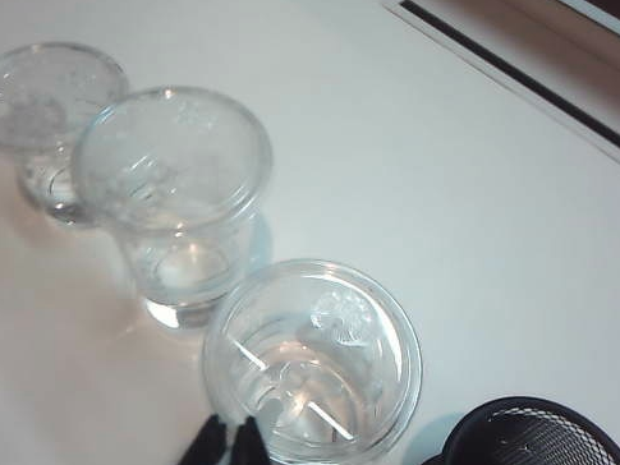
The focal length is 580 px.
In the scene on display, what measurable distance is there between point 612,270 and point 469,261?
104 millimetres

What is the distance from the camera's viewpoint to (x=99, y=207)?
0.842 ft

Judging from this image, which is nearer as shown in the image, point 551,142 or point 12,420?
point 12,420

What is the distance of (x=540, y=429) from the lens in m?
0.284

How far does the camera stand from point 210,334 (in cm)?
25.1

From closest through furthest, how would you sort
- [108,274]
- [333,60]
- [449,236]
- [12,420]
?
[12,420] < [108,274] < [449,236] < [333,60]

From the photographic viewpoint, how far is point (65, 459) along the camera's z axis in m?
0.331

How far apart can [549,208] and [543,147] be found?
65 mm

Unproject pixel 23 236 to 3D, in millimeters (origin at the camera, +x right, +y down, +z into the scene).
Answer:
(-202, 3, 405)

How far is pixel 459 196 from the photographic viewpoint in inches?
18.15

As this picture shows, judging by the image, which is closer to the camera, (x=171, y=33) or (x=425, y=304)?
(x=425, y=304)

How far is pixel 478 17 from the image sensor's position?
23.19 inches

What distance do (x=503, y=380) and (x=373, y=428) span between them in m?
0.173

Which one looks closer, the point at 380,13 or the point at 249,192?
the point at 249,192

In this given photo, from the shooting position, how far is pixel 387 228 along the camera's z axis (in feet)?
1.438

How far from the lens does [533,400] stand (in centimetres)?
27.4

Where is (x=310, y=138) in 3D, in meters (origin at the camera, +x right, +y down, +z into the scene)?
(0.000, -0.078, 0.480)

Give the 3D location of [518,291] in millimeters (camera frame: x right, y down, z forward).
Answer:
(146, 42, 418)

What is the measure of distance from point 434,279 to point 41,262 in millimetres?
274

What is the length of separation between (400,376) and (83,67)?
0.863ft

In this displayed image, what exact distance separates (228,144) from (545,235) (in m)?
0.278

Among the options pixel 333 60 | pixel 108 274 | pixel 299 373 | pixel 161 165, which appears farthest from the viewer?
pixel 333 60

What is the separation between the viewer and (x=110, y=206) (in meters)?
0.257
